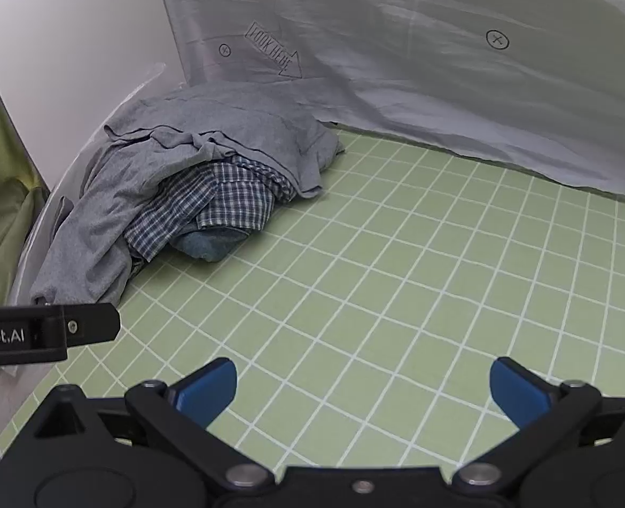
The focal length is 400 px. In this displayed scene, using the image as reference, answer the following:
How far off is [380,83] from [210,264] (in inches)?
13.95

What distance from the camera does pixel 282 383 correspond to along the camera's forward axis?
315 mm

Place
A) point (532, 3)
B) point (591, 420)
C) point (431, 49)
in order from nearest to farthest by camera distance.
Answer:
point (591, 420) < point (532, 3) < point (431, 49)

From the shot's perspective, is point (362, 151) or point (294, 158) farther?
point (362, 151)

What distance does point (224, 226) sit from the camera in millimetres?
422

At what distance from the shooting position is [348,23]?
50.7 cm

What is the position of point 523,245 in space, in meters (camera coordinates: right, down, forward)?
(0.212, -0.009, 0.363)

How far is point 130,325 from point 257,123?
11.44 inches

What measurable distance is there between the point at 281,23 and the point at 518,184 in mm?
451

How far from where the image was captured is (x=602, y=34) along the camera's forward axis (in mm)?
285

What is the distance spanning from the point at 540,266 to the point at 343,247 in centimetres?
20.3

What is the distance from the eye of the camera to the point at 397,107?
1.795 feet

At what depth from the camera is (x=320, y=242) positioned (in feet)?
1.41

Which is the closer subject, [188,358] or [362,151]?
[188,358]

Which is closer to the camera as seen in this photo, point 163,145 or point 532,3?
point 532,3

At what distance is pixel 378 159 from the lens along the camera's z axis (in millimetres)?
530

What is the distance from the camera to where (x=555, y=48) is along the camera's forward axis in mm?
343

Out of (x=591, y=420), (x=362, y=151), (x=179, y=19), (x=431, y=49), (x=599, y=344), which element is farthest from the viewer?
(x=179, y=19)

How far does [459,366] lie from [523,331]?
0.07 m

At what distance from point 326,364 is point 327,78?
1.546 feet

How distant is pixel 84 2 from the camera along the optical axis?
504mm

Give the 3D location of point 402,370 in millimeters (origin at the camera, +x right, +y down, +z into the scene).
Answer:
(69, 92, 299)

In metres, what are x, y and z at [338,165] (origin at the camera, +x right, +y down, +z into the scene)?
(0.034, -0.121, 0.537)
